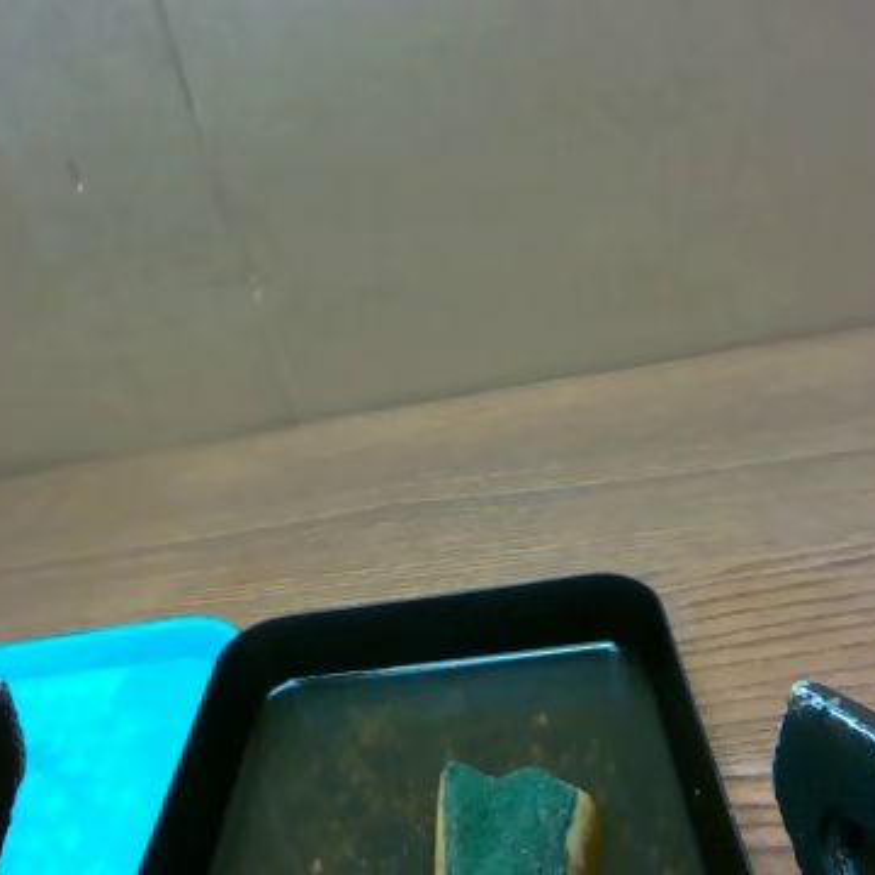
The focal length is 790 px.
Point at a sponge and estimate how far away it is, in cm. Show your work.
Location: (516, 827)
Edge pixels: (438, 817), (596, 817)
Apparent span = 596 − 438 = 158 px
Real span ≈ 5.1 cm
Distance from the camera = focal length × real span ÷ apparent span = 790 × 5.1 ÷ 158 = 25.5 cm
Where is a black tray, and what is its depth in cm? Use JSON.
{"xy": [339, 715], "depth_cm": 34.4}
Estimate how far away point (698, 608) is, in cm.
35.7
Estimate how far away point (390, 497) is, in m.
0.51
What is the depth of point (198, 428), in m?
0.67
